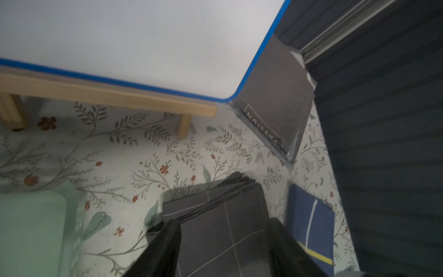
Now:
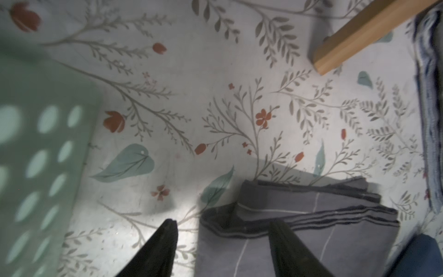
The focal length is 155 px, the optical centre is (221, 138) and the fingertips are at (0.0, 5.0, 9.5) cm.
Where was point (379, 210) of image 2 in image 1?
[246, 183]
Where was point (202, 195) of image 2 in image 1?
[144, 222]
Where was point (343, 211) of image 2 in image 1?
[226, 193]
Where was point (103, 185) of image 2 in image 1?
[84, 242]
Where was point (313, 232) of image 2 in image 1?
[211, 211]
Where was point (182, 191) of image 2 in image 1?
[131, 225]
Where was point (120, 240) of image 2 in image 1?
[102, 271]
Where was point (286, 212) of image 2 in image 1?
[192, 207]
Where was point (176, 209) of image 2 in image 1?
[131, 237]
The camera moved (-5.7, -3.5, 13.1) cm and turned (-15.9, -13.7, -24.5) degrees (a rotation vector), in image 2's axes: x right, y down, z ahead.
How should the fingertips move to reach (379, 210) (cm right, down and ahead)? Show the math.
Same point in image 1: (246, 183)
Lens distortion: small
Without the rotation = (246, 183) rotated by (15.9, 13.7, 24.5) degrees = (270, 155)
Parallax in x = 270 - 379 = -109 px
Pixels from centre = 270 - 221 = 49 px
Depth = (focal length * move right - pixels from centre * move ahead) / parallax = (155 * (-5.7) - 49 * 13.1) / (-109) = (-883.5 - 641.9) / (-109) = -1525.4 / (-109) = 14.0 cm
Right of the camera: about 14.3 cm
Down from the camera: about 6.2 cm
From the fingertips = (right, down, depth) - fingertips = (14.3, 6.2, 14.0) - (0.0, 5.0, 9.5) = (14.3, 1.2, 4.5) cm
Between the fingers? no
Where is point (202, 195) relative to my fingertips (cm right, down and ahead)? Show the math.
Same point in image 1: (144, 222)
Lens distortion: small, but non-square pixels can throw off triangulation
Depth: about 11.2 cm
Right of the camera: about -1.4 cm
Down from the camera: about 3.8 cm
From the fingertips = (right, down, depth) - fingertips = (-1.4, 3.8, 11.2) - (0.0, 5.0, 9.5) = (-1.4, -1.2, 1.7) cm
Between the fingers? no
